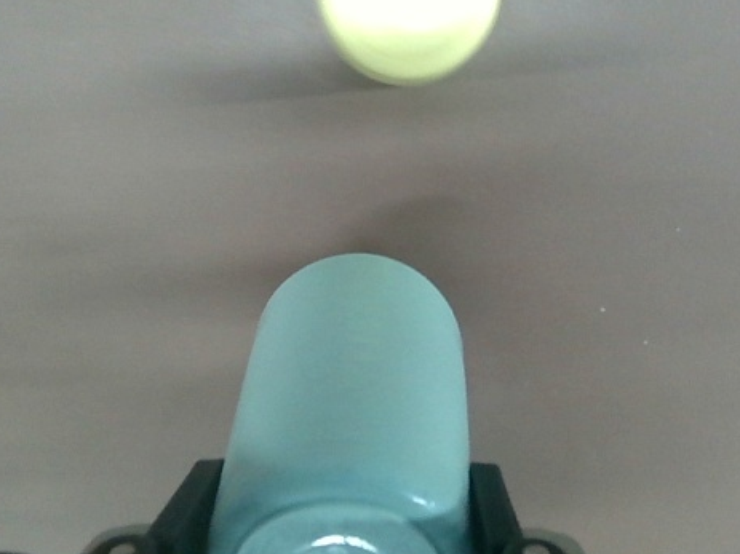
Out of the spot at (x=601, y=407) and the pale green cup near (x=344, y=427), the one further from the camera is the spot at (x=601, y=407).
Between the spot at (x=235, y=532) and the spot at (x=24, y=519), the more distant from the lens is the spot at (x=24, y=519).
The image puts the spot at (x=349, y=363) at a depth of 153 mm.
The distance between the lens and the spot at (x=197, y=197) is 299 mm.
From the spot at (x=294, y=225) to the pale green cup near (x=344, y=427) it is 180 mm.
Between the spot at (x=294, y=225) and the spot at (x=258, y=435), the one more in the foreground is the spot at (x=258, y=435).
